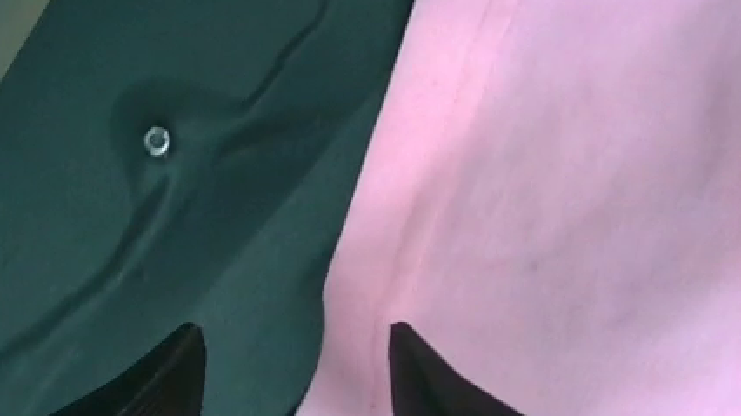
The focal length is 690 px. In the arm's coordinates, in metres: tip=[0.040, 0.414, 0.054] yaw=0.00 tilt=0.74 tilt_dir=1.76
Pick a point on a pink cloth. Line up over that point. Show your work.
Pink cloth: at (611, 206)
Going straight down, the gripper lands at: (322, 302)
Gap right in the picture ≈ 0.071 m
Gap up in the picture ≈ 0.026 m
Picture right, in the arm's axes = (cos(yaw), sin(yaw)) = (cos(0.00), sin(0.00)) = (1.000, 0.000)
Picture up, in the arm's axes = (-sin(yaw), cos(yaw)) = (0.000, 1.000)
Move = gap right × picture right + gap up × picture up = 0.071 × (1.000, 0.000) + 0.026 × (0.000, 1.000) = (0.071, 0.026) m
Goal = tip + move = (0.040, 0.414) + (0.071, 0.026) = (0.111, 0.440) m
Length of the move = √(0.071² + 0.026²) = 0.076 m
Lined up before moving (within 0.02 m)? 0.076 ≥ 0.02, so no
